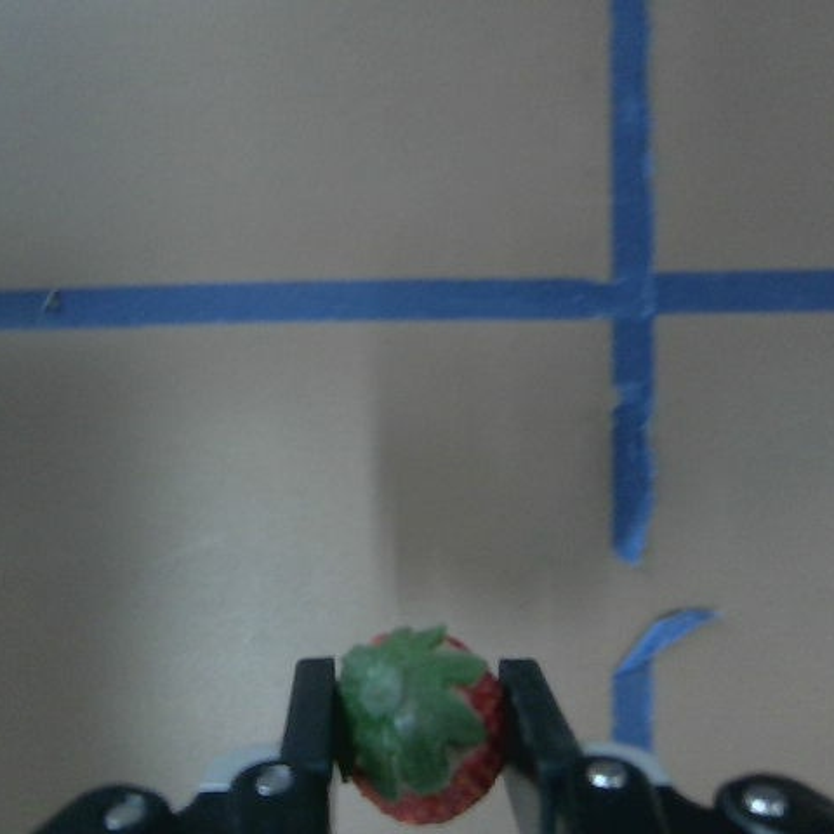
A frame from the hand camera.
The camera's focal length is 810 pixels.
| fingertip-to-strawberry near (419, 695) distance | 3cm |
